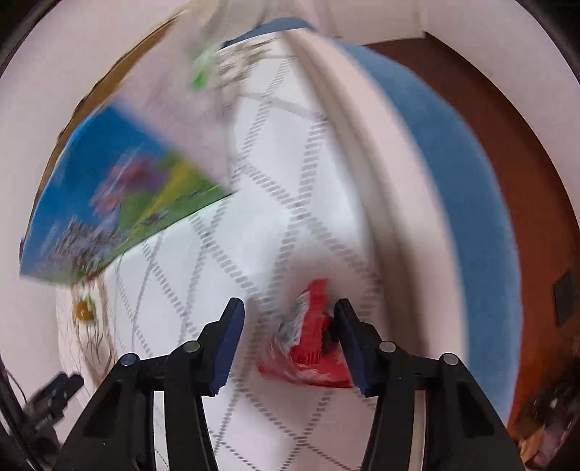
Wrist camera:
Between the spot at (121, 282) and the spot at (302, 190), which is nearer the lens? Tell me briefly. The closer one is the spot at (302, 190).
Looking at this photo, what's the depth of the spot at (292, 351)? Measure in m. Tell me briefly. I'd say 0.097 m.
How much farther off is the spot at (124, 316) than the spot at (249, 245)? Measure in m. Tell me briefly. Just about 0.029 m.
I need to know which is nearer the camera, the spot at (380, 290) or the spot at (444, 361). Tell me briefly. It looks like the spot at (444, 361) is nearer.
